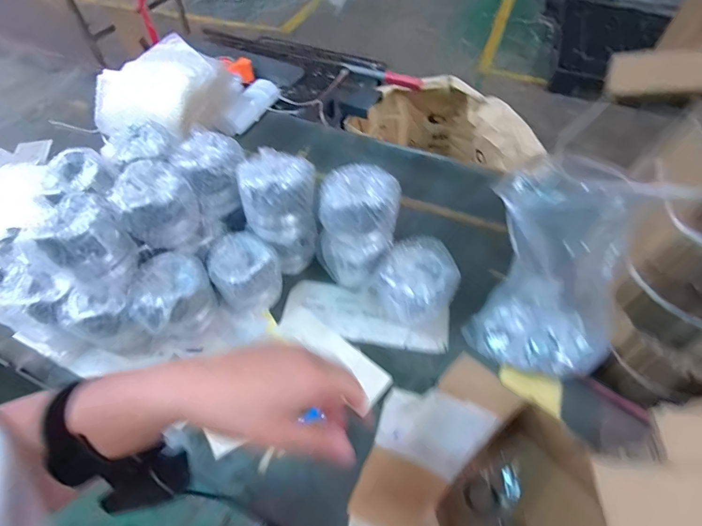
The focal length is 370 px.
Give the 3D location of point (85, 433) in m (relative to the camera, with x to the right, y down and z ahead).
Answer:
(-0.176, 0.113, 0.248)

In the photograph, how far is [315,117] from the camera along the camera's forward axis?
1.139 m

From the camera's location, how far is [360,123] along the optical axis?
1338mm

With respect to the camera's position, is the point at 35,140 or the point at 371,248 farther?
the point at 35,140

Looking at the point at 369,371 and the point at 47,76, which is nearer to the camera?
the point at 369,371

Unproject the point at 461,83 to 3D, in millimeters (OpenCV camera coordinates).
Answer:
(391, -640, 1330)

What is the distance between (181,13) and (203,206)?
91.75 inches

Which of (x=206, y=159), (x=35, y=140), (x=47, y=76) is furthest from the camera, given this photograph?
(x=47, y=76)

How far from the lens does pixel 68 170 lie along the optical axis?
0.617 metres

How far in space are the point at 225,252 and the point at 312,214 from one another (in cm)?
16.1

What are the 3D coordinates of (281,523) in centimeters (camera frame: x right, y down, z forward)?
(-9.1, 34.5, 49.4)

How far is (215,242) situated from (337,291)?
237 millimetres

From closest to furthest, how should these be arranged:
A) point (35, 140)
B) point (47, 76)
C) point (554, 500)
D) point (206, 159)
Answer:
1. point (554, 500)
2. point (206, 159)
3. point (35, 140)
4. point (47, 76)

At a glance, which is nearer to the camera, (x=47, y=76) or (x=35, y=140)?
(x=35, y=140)

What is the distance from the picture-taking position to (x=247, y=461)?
0.531m

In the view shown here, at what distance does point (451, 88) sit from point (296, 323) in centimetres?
109.2

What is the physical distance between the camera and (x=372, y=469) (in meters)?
0.515

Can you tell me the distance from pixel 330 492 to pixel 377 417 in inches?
4.65

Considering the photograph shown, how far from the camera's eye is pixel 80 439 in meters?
0.249

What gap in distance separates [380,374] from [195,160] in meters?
0.460

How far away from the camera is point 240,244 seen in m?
0.651

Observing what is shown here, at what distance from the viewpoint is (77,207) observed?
1.804 feet

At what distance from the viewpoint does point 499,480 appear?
1.642ft
